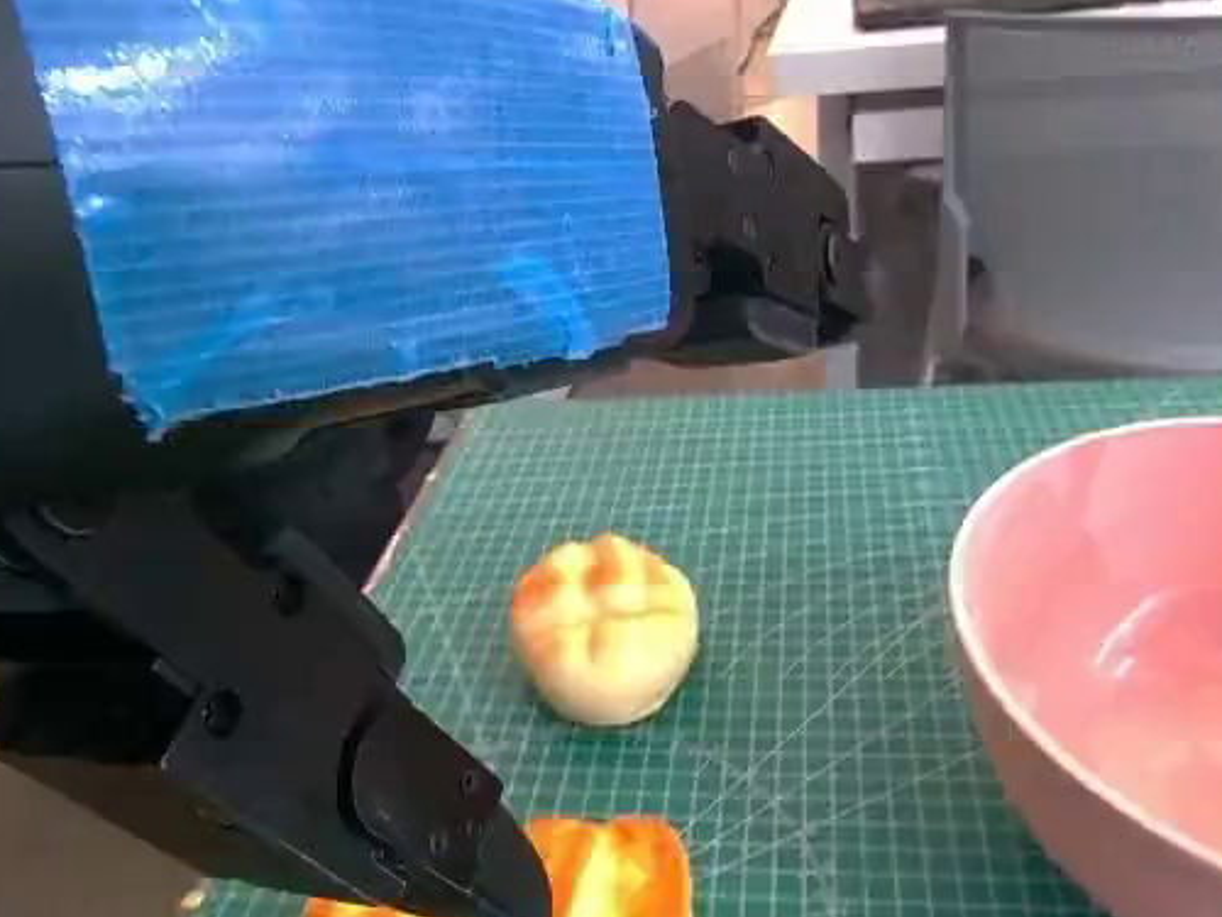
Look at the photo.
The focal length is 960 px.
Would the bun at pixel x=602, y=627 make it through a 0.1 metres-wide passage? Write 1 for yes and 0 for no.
1
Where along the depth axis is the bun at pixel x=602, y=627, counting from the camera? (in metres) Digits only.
0.352
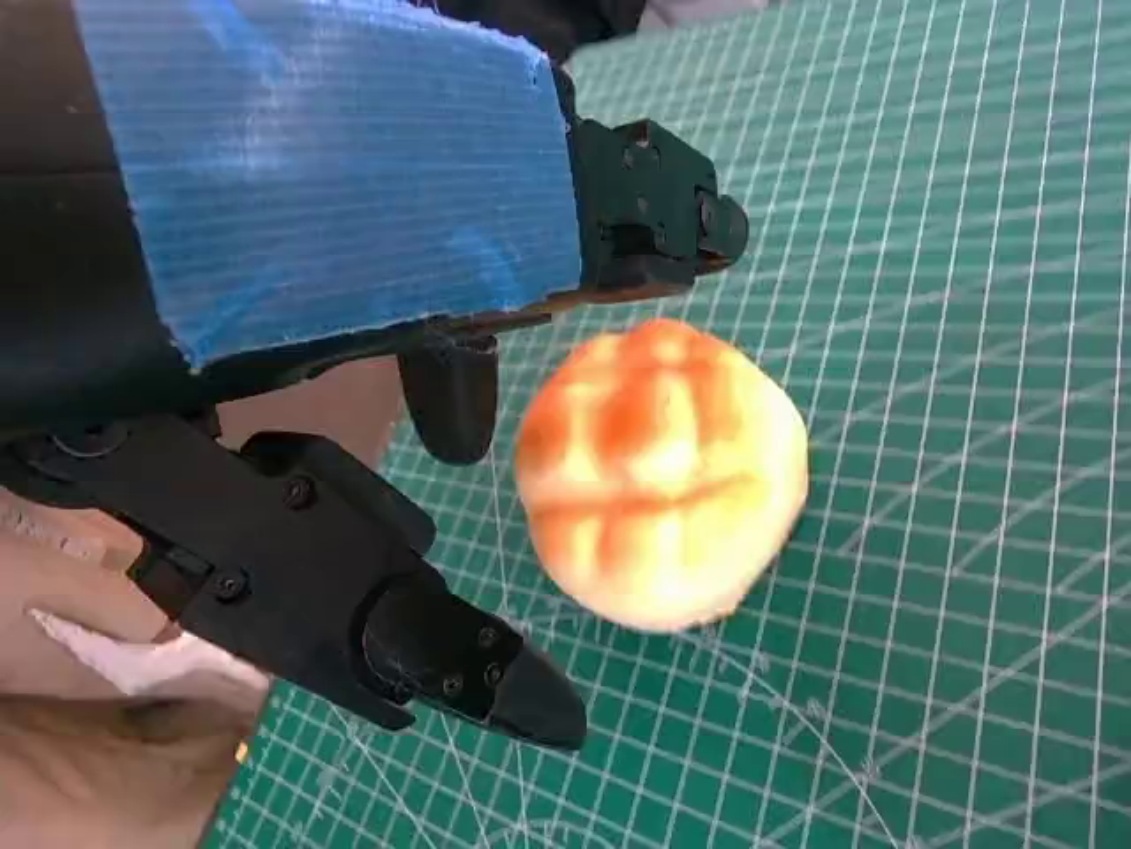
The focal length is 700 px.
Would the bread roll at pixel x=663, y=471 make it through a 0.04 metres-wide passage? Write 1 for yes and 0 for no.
0
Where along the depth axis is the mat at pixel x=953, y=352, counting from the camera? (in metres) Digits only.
0.182
